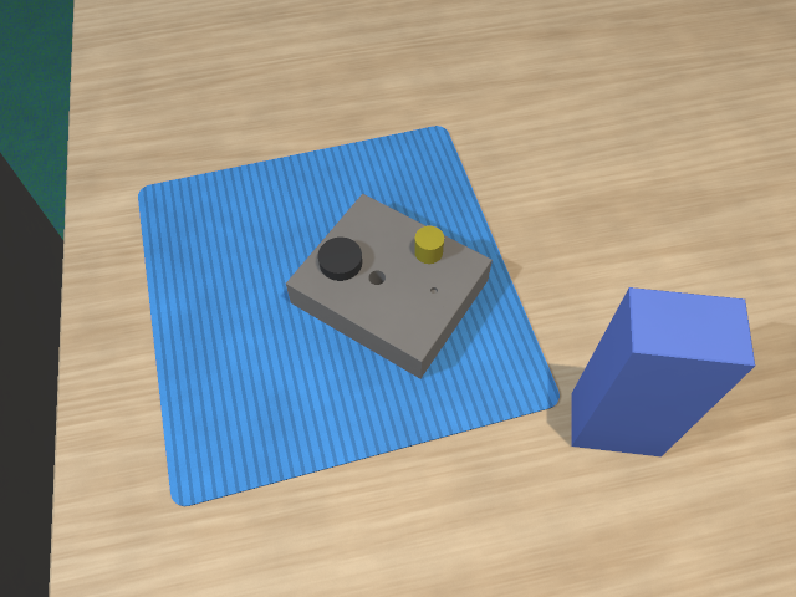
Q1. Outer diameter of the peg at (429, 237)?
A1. 2.3 cm

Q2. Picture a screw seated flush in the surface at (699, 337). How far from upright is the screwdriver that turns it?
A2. 0 degrees

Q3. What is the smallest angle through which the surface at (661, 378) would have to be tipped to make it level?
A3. 90 degrees

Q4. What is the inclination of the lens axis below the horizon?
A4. 59 degrees

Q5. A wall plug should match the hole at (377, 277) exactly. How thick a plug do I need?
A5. 1.4 cm

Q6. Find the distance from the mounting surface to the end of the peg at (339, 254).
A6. 1.1 cm

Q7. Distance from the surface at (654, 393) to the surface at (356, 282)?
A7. 23.9 cm

